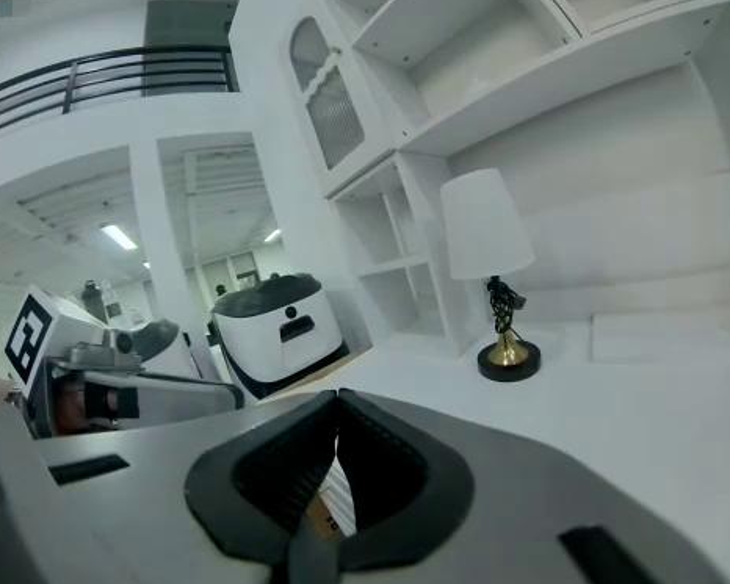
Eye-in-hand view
Input: How far away does the lamp at column 497, row 270 sit from the point where this was shot (millimeters)? A rough figure will do. Use a full sentence.
Output: The photo places the lamp at column 497, row 270 at a depth of 364 mm.
Input: How far away does point column 252, row 135 sit from the point where this was shot (millimeters)? A rough figure will do. Use a full sentence.
Output: The photo places point column 252, row 135 at a depth of 1581 mm.
Input: How far away does point column 384, row 378 sit from the point where this was shot (millimeters)? A rough figure will do. Use a full sentence.
Output: The photo places point column 384, row 378 at a depth of 574 mm.
